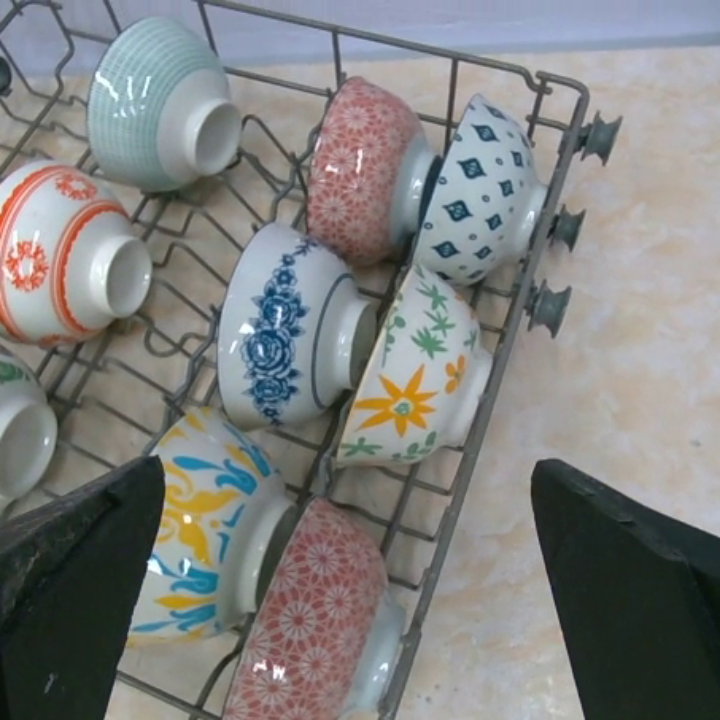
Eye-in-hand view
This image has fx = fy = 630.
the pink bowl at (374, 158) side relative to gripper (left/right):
right
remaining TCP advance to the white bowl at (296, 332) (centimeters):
13
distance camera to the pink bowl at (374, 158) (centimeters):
34
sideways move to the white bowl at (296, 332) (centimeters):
3 to the left
